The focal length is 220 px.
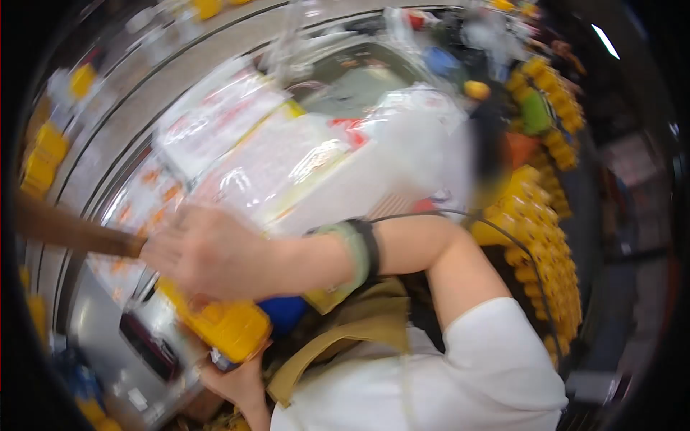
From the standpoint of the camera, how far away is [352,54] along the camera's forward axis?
1.761ft

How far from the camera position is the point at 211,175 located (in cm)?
33.9

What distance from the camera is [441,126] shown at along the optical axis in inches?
19.29

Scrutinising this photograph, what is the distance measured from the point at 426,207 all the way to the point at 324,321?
30.7 cm

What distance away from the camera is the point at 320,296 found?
349 mm

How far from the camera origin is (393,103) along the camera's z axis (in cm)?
50.4

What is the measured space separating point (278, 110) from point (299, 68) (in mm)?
113

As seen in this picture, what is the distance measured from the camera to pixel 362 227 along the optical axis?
228mm

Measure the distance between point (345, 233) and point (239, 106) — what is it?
373 millimetres

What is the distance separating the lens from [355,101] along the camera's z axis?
57.0cm

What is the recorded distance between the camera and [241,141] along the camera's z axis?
0.37 m

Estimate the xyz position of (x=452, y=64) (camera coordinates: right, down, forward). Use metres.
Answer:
(0.333, -0.477, 0.565)

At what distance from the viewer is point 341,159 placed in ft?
1.34

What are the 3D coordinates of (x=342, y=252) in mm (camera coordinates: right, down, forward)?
(-9, 42, 207)

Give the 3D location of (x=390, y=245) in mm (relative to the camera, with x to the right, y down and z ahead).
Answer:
(39, 38, 223)
